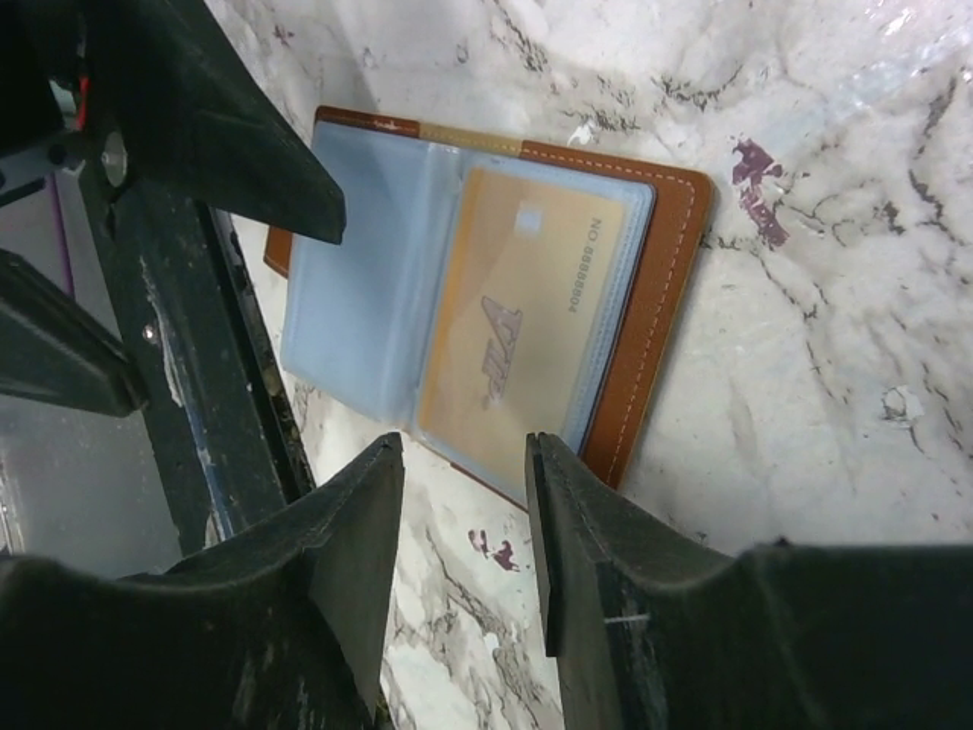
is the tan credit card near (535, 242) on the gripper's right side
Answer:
yes
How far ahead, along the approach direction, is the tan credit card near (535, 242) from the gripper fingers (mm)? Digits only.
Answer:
51
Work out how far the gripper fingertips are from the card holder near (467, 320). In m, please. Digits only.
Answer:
0.048
